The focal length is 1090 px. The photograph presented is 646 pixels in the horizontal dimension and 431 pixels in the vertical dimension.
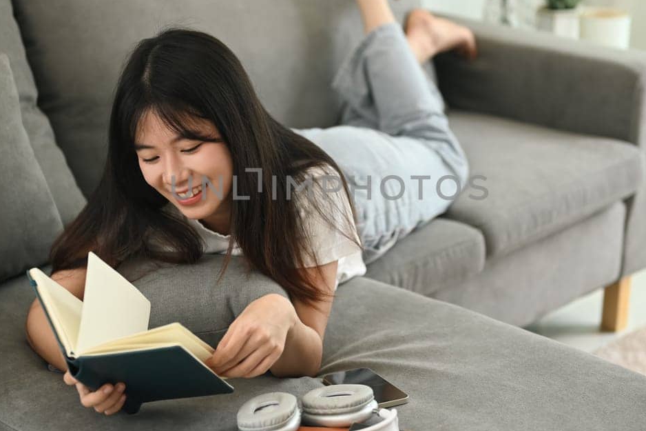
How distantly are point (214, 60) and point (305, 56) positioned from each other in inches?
33.2

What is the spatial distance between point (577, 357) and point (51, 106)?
1.07 metres

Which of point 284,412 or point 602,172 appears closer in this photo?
point 284,412

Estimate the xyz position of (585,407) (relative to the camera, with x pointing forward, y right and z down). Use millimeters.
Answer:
(1422, 341, 250)

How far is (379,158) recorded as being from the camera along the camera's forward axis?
2107 mm

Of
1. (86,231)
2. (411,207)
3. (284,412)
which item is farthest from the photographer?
(411,207)

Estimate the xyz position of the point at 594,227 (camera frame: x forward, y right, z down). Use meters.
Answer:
(2.43, 0.61, 0.03)

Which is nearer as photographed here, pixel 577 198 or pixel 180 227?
pixel 180 227

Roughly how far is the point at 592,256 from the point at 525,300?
0.77 feet

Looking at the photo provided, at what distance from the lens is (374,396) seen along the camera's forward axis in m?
1.42

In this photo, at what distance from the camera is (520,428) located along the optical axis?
1.37 meters

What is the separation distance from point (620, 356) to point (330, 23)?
0.99 metres

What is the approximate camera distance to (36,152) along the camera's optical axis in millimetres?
1898

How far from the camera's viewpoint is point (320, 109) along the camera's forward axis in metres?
2.39

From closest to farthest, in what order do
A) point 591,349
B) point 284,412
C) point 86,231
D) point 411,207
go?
1. point 284,412
2. point 86,231
3. point 411,207
4. point 591,349

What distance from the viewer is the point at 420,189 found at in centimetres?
210

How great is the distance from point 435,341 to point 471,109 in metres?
1.24

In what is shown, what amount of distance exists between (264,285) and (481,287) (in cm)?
76

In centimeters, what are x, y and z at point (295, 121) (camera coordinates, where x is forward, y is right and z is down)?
(236, -6, -20)

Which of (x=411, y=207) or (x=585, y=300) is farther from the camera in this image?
(x=585, y=300)

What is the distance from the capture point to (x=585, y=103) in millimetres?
2538

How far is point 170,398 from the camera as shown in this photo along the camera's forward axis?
54.3 inches

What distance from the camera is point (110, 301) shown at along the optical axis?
1345mm
